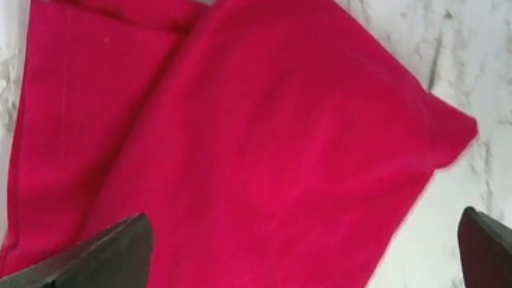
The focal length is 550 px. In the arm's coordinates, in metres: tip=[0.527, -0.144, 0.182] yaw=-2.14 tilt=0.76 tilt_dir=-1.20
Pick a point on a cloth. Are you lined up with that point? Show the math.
Cloth: at (249, 120)
Going straight down, the gripper lands at: (167, 122)
Offset right in the image ≈ 0.040 m
Offset up in the image ≈ -0.003 m
Image right, in the arm's axes = (cos(yaw), sin(yaw)) = (cos(-2.14), sin(-2.14)) = (-0.539, -0.842)
Image up, in the arm's axes = (-sin(yaw), cos(yaw)) = (0.842, -0.539)
Move = offset right · image right + offset up · image up = 0.040 · (-0.539, -0.842) + (-0.003) · (0.842, -0.539) = (-0.024, -0.032) m
Target = tip + move = (0.527, -0.144) + (-0.024, -0.032) = (0.503, -0.176) m
Distance to move = √((-0.024)² + (-0.032)²) = 0.040 m
Lined up (within 0.02 m)? 0.040 ≥ 0.02, so no
